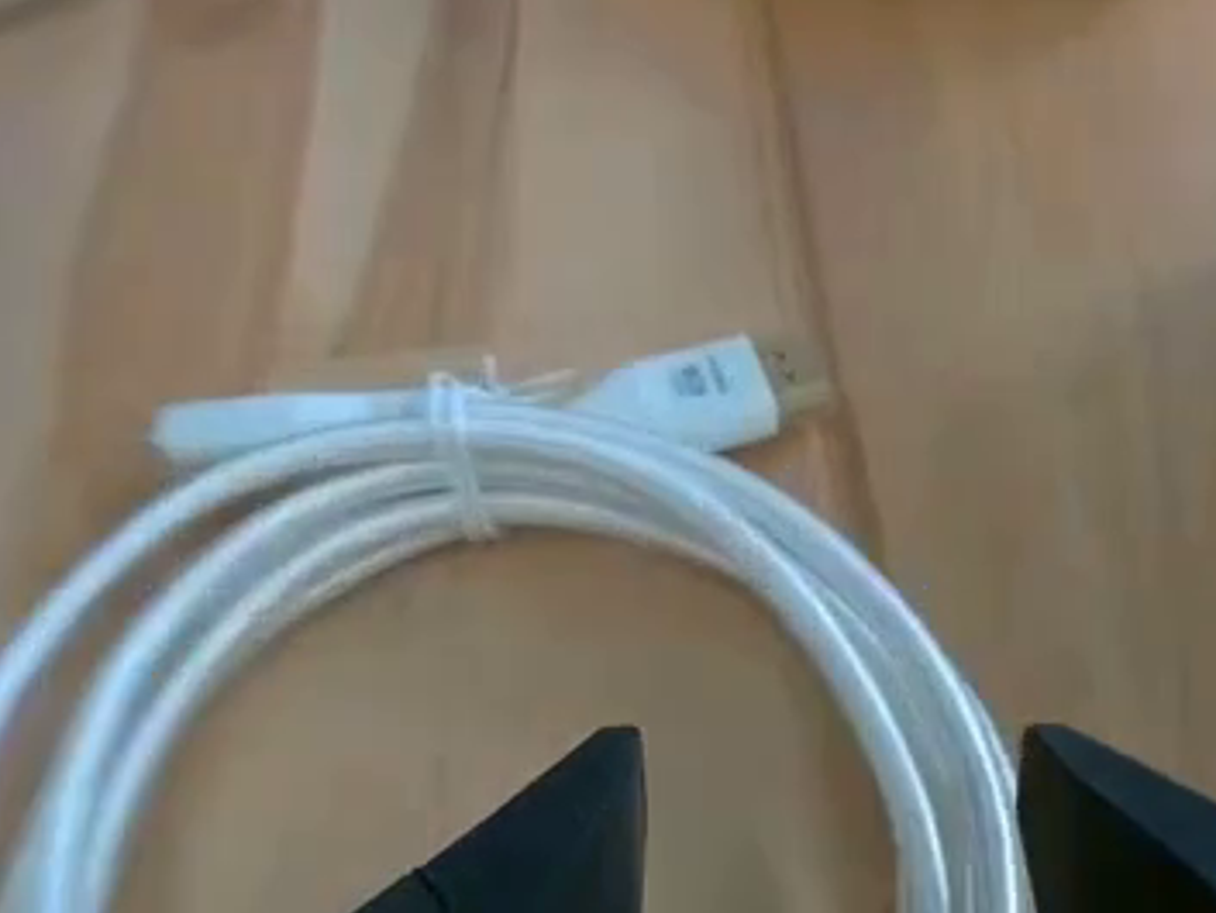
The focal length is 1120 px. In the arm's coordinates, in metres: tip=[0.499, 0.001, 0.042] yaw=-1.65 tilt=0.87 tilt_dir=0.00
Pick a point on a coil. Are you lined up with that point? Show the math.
Coil: pixel (580, 466)
Spot straight below the gripper: (866, 903)
Error right in the image ≈ -0.040 m
Error up in the image ≈ 0.063 m
Image right, in the arm's axes = (cos(yaw), sin(yaw)) = (cos(-1.65), sin(-1.65)) = (-0.079, -0.997)
Image up, in the arm's axes = (-sin(yaw), cos(yaw)) = (0.997, -0.079)
Move = error right * image right + error up * image up = -0.040 * (-0.079, -0.997) + 0.063 * (0.997, -0.079) = (0.066, 0.035) m
Goal = tip + move = (0.499, 0.001) + (0.066, 0.035) = (0.565, 0.036) m
Distance to move = sqrt(0.066^2 + 0.035^2) = 0.075 m
Lined up (within 0.02 m)? 0.075 >= 0.02, so no
